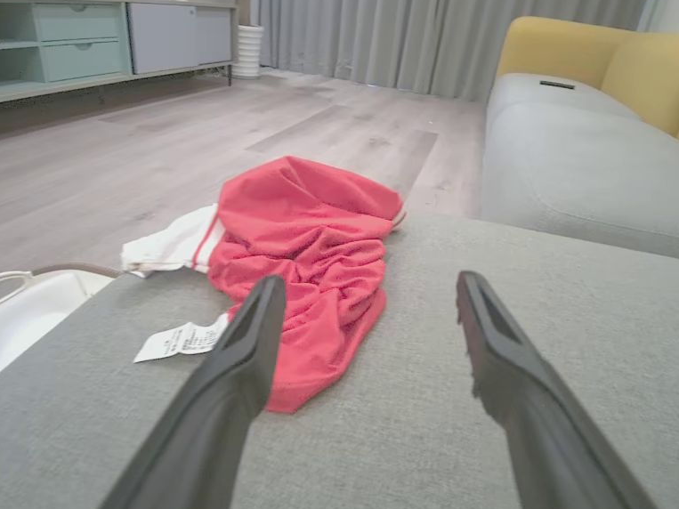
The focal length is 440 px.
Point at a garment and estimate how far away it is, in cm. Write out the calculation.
Pixel: (307, 264)
Edge pixels: (207, 271), (384, 302)
Size in the image = sqrt((384 - 207)**2 + (302 - 271)**2) = 180 px
Real size ~ 13.8 cm
Distance = focal length * real size / size in the image = 440 * 13.8 / 180 = 33.7 cm
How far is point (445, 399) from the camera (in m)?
0.265
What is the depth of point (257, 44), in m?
3.238
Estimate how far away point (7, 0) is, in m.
1.471
